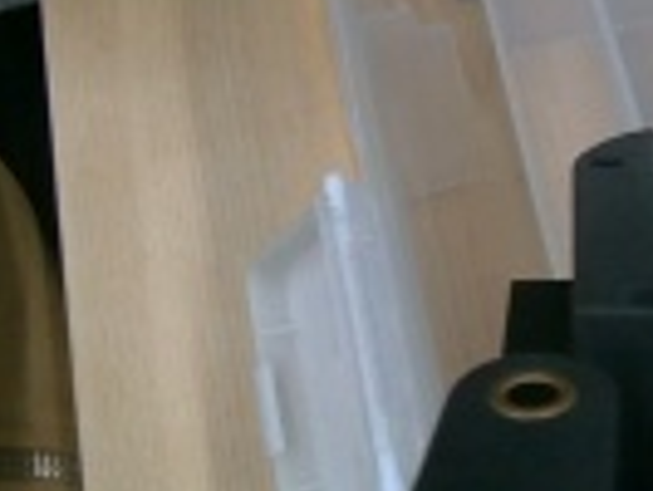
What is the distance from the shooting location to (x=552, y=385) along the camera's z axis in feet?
0.24

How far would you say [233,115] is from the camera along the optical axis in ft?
1.08

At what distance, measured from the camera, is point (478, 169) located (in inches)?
11.41

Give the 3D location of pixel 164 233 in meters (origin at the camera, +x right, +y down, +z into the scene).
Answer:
(-0.043, -0.004, 0.323)

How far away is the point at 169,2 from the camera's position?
1.138 feet

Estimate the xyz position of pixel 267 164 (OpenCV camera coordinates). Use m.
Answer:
(-0.016, -0.024, 0.324)

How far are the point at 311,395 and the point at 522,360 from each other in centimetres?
16.7

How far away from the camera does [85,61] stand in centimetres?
34.5

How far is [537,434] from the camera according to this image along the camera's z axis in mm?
67

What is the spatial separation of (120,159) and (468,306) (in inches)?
4.55

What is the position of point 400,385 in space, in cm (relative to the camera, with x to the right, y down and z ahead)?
(1.4, 2.5, 19.6)

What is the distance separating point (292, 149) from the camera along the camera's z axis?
1.062 ft

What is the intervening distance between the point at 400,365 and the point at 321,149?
13.6 cm

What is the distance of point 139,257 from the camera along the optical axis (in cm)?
32.2

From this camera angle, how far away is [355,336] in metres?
0.20
